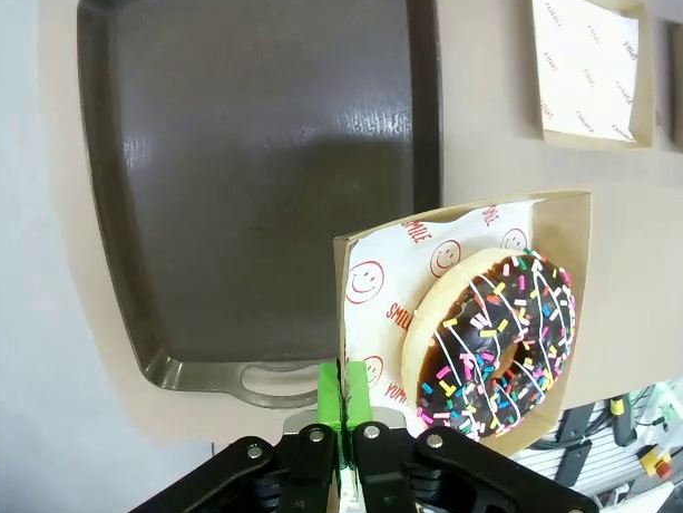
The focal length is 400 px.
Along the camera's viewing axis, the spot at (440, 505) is 9.2 centimetres out.
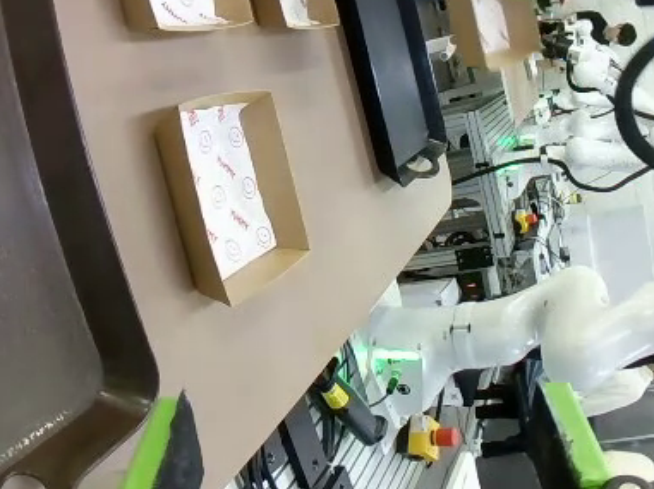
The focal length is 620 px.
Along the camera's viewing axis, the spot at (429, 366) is 100.7 centimetres out.
